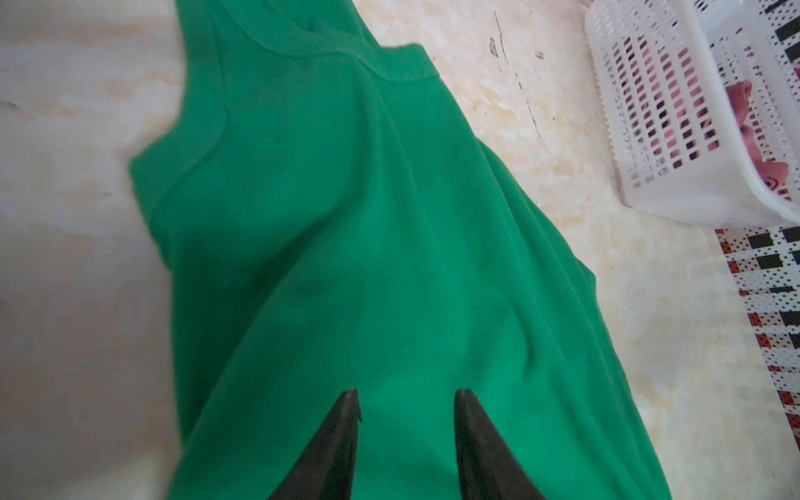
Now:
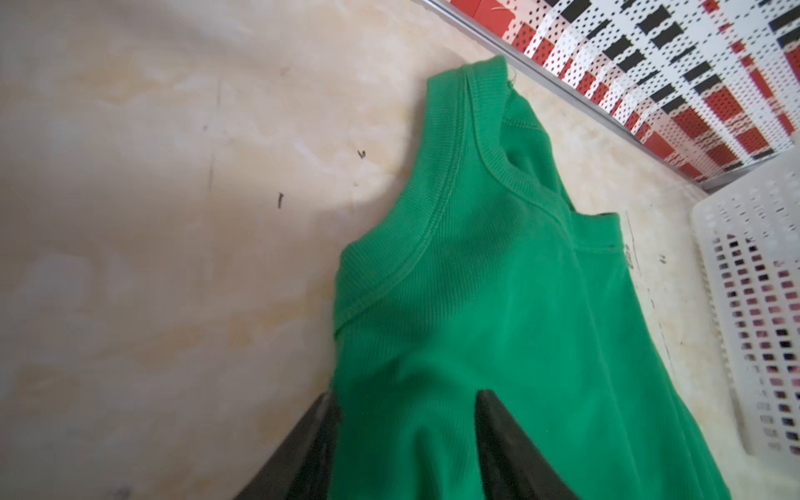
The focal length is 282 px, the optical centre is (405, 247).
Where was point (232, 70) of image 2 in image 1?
out of view
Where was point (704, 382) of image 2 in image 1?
[578, 149]
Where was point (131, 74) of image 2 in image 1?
out of view
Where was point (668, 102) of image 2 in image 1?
out of view
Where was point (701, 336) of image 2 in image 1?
[581, 118]
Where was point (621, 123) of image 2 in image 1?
out of view
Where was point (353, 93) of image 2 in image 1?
out of view
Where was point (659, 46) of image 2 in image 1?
out of view
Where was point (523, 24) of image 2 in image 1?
out of view
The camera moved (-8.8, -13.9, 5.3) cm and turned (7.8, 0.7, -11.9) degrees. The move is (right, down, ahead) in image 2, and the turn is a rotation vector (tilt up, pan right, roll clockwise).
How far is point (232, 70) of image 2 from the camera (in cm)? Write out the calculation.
In image 1: out of view, so can't triangulate
Depth ≈ 12.4 cm
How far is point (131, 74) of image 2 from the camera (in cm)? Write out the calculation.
In image 1: out of view, so can't triangulate
Depth ≈ 10.5 cm
